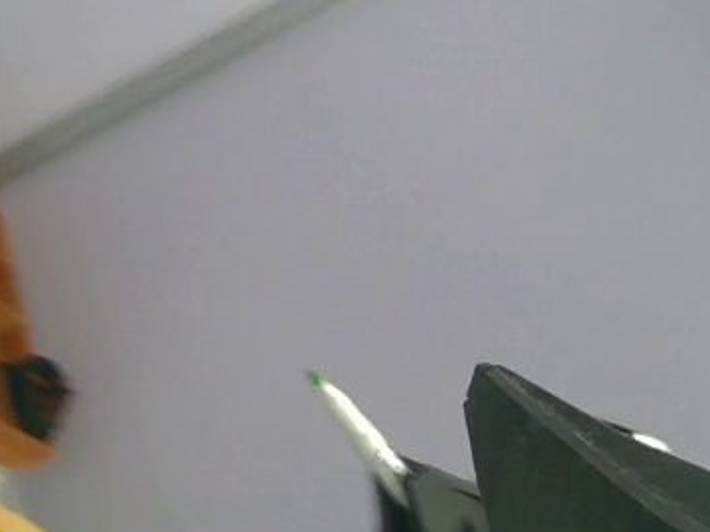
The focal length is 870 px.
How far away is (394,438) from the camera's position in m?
0.88

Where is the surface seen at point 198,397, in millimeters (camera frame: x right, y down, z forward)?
(-170, 143, 924)

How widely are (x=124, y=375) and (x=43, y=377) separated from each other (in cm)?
10.2

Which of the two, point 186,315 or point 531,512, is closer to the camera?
point 531,512

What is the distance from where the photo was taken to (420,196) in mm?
952

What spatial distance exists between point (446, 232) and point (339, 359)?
17.5cm

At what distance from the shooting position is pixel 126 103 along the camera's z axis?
40.57 inches

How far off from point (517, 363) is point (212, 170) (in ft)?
1.31

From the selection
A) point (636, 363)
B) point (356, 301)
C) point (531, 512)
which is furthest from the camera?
point (356, 301)

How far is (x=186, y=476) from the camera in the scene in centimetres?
90.0

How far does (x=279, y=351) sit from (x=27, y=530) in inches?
12.30

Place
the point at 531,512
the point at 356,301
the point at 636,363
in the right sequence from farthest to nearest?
the point at 356,301 > the point at 636,363 > the point at 531,512

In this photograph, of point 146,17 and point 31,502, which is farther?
point 146,17

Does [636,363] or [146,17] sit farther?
[146,17]

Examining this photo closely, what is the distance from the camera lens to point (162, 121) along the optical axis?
1026 millimetres

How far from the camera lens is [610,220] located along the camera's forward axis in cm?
91.3

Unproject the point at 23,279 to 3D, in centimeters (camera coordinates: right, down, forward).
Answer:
(-39.6, 1.5, 99.4)

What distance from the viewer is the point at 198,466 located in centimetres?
90.2

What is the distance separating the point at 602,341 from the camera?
2.889ft

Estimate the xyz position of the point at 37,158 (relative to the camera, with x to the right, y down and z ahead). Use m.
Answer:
(-0.393, -0.134, 1.034)

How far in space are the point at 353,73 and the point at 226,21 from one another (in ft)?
0.55

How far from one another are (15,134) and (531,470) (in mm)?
1017

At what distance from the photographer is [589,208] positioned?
920 mm
